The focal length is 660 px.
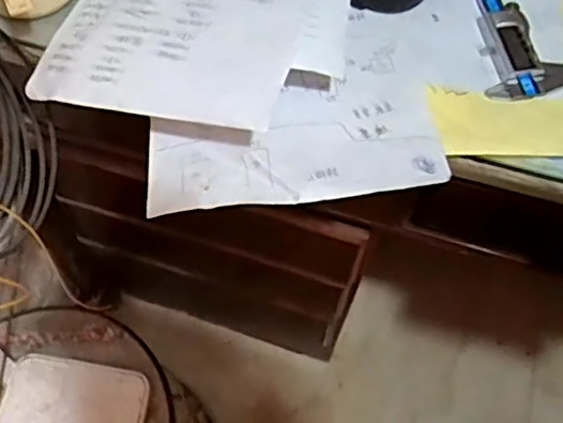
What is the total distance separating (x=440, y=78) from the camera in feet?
1.610

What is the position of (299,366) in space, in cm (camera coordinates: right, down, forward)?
(2.9, 27.3, 120.4)

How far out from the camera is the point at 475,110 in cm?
47.7

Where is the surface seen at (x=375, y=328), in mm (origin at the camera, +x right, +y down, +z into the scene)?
(162, 202, 1194)

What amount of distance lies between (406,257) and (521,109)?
729mm

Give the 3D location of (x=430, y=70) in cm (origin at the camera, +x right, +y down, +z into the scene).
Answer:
(11.0, -10.5, 48.9)

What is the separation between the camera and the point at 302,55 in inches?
17.29

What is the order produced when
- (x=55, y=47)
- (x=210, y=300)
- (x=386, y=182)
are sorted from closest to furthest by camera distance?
1. (x=386, y=182)
2. (x=55, y=47)
3. (x=210, y=300)

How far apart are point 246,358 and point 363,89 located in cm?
81.3

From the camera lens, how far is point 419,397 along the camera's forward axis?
1179mm

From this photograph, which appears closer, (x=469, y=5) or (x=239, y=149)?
(x=239, y=149)

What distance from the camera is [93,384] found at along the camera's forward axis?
2.281 ft

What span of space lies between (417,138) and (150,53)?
0.197 metres

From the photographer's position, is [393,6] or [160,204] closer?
[160,204]

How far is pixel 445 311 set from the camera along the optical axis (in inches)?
49.44

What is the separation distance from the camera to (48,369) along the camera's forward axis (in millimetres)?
697

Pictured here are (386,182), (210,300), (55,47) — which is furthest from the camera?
(210,300)

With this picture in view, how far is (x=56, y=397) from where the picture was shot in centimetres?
68.7

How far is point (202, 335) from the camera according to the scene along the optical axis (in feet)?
3.913

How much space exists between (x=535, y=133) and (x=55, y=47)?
0.364 meters

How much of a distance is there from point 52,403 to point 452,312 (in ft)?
2.574

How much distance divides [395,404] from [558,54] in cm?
82.0

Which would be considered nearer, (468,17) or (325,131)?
(325,131)
